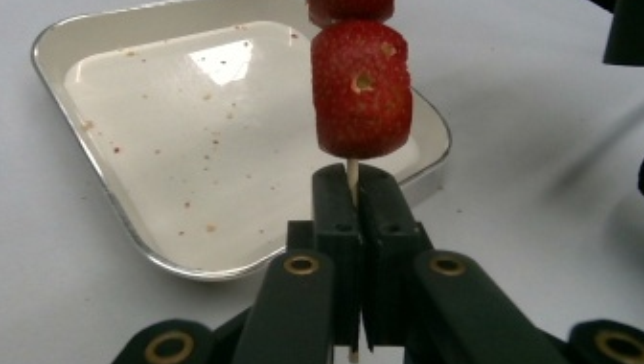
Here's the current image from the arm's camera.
### between the point at (273, 91) and the tray located at (92, 148) which is further from camera
The point at (273, 91)

### Say which is more distant from the camera: the point at (91, 357) or the point at (575, 290).
The point at (575, 290)

### Please compute the straight-line distance between the tray located at (92, 148) and the point at (575, 290).
0.206 m

### Distance between the point at (336, 83) and the point at (175, 167) please
0.105 m

